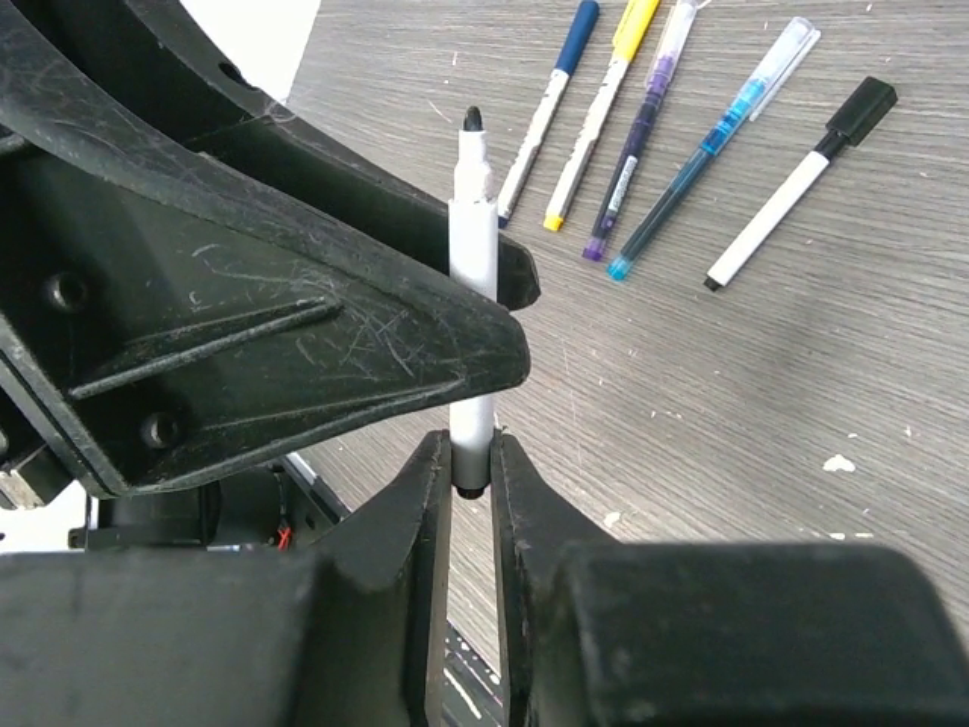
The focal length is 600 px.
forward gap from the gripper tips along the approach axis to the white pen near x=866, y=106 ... 154 millimeters
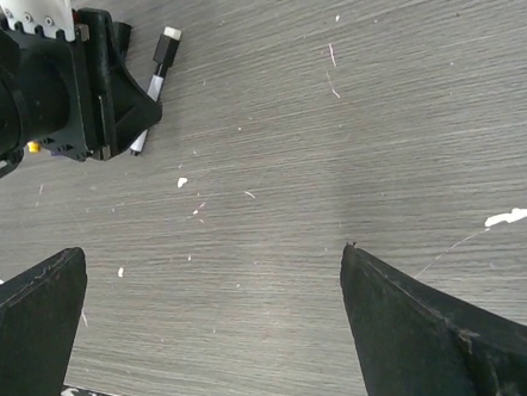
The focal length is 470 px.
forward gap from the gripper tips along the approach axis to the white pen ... 258 millimeters
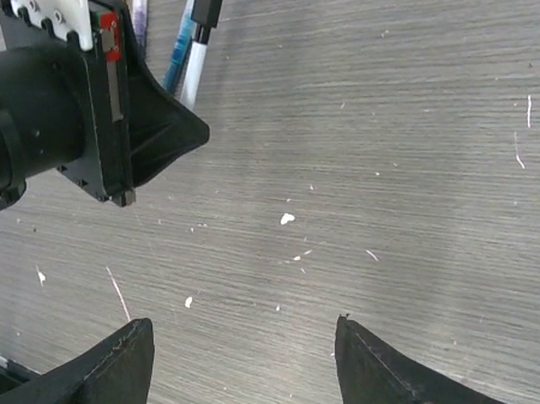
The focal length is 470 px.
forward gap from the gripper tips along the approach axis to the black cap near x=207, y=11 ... 266 millimeters
